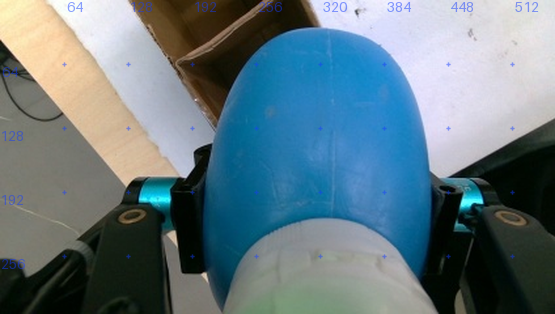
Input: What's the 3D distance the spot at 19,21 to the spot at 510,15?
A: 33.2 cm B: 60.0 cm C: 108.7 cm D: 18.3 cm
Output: B
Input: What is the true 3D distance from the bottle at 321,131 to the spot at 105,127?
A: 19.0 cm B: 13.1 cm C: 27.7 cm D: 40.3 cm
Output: D
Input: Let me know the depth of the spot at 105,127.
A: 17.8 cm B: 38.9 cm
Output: B
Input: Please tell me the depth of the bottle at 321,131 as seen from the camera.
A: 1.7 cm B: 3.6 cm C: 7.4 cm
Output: C
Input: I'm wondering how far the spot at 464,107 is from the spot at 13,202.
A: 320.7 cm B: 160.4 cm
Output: B
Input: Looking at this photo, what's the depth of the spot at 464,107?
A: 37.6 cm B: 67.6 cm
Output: A
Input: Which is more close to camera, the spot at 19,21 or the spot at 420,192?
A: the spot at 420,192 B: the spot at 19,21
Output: A
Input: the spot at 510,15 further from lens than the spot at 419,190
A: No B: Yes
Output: B
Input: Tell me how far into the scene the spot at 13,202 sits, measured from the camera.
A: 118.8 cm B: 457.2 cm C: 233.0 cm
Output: A
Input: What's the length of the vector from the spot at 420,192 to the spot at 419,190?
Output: 0.1 cm
